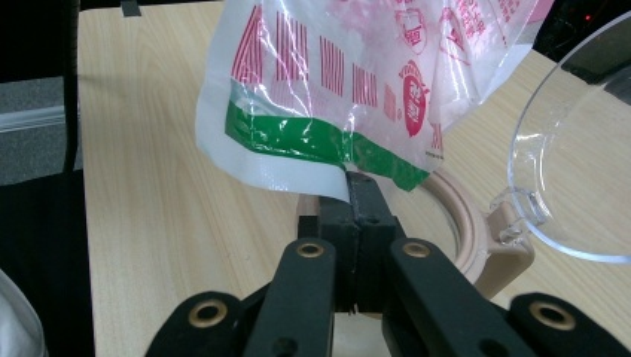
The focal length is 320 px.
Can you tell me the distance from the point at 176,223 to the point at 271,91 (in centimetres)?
16.9

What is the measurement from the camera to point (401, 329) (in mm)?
69

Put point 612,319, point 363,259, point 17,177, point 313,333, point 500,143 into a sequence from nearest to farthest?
point 313,333 < point 363,259 < point 612,319 < point 500,143 < point 17,177

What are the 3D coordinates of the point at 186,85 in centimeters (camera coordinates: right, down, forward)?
(-13.2, -9.6, 33.3)

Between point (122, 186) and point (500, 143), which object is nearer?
point (122, 186)

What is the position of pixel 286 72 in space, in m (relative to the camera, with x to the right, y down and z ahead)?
(-0.008, -0.030, 0.090)

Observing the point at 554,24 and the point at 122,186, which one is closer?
the point at 122,186

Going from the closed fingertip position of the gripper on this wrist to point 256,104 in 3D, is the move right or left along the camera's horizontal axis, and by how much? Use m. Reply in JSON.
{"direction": "left", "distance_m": 0.025}

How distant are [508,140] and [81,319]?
1.418 feet

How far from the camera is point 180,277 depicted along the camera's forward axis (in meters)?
0.201

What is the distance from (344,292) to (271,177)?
0.118 ft

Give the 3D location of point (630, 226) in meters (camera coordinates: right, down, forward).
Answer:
(0.101, 0.016, 0.104)

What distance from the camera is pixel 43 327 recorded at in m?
0.263

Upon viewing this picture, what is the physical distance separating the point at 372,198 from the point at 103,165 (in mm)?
243

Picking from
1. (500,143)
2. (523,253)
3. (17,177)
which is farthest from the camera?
(17,177)

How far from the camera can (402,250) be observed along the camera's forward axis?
0.072 meters

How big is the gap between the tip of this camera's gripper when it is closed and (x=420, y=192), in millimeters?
60

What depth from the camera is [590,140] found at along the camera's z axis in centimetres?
12.3

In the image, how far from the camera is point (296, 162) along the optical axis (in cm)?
9.3

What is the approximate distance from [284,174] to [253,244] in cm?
14.2

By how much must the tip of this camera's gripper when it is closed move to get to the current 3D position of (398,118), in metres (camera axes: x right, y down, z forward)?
(0.020, -0.028, 0.002)

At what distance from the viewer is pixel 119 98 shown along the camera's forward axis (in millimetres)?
307

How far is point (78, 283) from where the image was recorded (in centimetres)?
28.8

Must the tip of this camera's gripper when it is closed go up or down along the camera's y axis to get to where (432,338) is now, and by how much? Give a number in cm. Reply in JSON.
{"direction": "down", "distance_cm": 2.0}

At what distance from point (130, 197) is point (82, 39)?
25.4 centimetres

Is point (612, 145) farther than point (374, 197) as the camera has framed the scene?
Yes

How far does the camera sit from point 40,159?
39.52 inches
